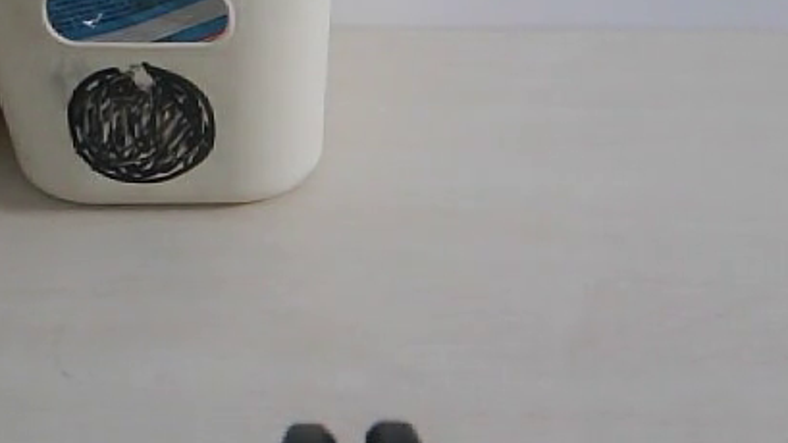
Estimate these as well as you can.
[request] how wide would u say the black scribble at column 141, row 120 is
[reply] about 68 mm
